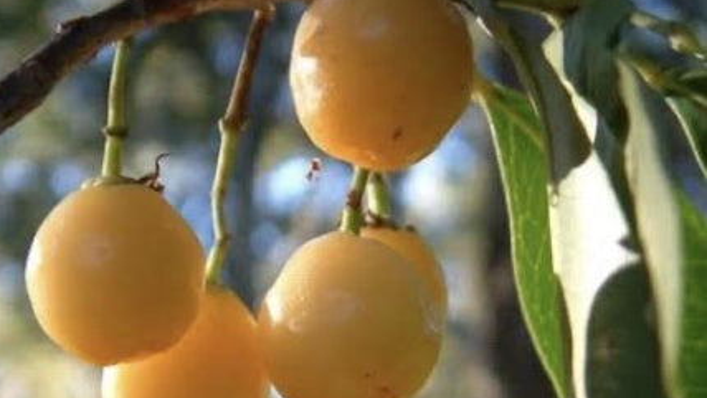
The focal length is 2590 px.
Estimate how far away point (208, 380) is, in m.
0.256
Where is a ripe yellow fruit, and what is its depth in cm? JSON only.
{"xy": [380, 66], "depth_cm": 22.9}
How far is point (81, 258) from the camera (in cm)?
24.5
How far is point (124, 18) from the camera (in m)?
0.230
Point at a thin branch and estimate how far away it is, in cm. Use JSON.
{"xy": [228, 141], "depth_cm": 26.0}
